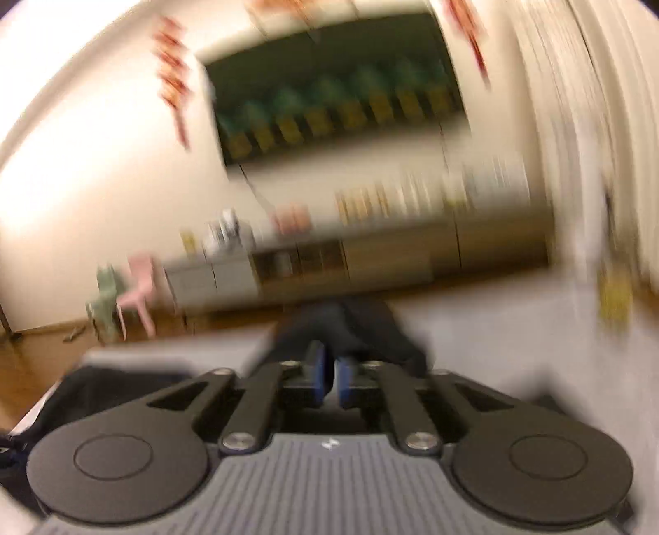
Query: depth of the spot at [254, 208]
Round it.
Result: About 1.9 meters.
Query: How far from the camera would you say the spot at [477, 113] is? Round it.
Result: 1.6 meters or so.
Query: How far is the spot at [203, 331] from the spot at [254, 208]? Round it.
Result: Close to 0.9 meters.
